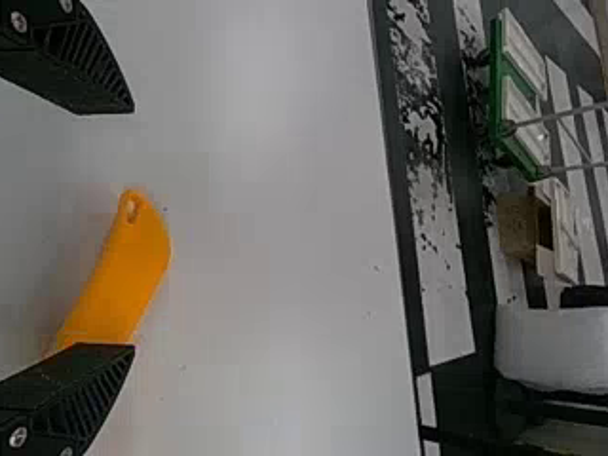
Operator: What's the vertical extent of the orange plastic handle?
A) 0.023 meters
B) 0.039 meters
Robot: A
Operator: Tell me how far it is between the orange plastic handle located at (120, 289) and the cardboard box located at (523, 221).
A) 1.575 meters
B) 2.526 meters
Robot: B
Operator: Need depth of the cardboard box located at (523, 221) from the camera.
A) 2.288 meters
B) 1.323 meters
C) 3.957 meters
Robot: A
